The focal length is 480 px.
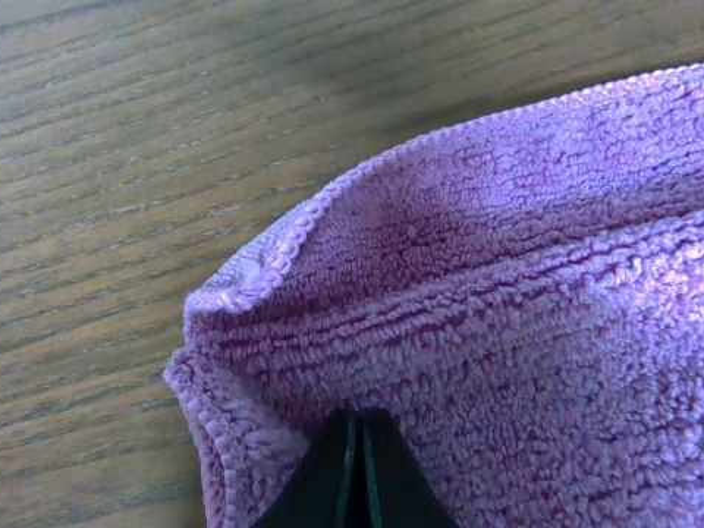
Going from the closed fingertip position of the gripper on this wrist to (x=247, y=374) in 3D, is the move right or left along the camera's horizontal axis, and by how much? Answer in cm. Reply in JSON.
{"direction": "left", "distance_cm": 2.2}

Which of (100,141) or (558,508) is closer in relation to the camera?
(558,508)

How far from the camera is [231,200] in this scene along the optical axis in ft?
0.38

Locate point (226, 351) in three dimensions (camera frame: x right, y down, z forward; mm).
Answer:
(-26, 18, 98)

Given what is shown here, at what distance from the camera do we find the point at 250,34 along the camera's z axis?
12.8cm

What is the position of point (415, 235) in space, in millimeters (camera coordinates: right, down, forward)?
(14, -6, 103)

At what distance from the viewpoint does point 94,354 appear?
111mm

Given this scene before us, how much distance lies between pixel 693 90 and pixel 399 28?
0.228 feet

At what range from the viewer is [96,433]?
0.11 m

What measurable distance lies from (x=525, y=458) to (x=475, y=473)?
10 mm

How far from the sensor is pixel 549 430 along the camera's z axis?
0.09 m

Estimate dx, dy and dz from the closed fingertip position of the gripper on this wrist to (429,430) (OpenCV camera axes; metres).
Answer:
(0.015, -0.001, 0.000)

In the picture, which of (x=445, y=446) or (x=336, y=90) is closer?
(x=445, y=446)

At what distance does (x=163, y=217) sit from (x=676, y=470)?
0.12 meters

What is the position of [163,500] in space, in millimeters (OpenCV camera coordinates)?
(-40, 51, 102)

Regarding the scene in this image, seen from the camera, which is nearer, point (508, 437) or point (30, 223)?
point (508, 437)

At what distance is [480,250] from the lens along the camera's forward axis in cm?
10.1

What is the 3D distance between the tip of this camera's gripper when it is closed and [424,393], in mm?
16

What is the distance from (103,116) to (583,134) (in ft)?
0.39

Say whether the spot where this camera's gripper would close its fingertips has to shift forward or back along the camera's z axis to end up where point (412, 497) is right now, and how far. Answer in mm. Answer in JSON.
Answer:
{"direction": "back", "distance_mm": 35}

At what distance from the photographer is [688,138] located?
3.97 inches

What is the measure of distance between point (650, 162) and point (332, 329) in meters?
0.08

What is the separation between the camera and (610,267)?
0.09 meters

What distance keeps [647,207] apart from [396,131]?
58 mm

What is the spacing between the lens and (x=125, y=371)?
0.11m
